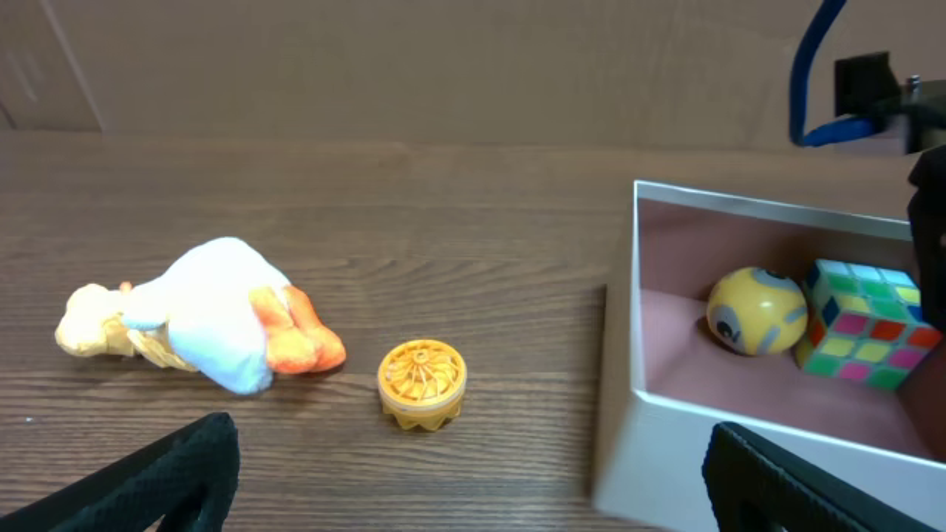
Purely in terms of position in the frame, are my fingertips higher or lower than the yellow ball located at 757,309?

lower

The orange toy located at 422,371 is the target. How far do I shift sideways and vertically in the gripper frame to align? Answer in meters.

left by 0.030 m and down by 0.103 m

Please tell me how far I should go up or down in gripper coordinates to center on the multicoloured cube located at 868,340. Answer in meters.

down by 0.095 m

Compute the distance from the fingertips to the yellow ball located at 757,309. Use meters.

around 0.270 m

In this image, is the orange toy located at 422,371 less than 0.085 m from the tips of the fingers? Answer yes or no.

no

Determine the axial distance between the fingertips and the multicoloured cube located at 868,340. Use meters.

around 0.170 m

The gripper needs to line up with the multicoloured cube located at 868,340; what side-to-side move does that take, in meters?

right by 0.240 m

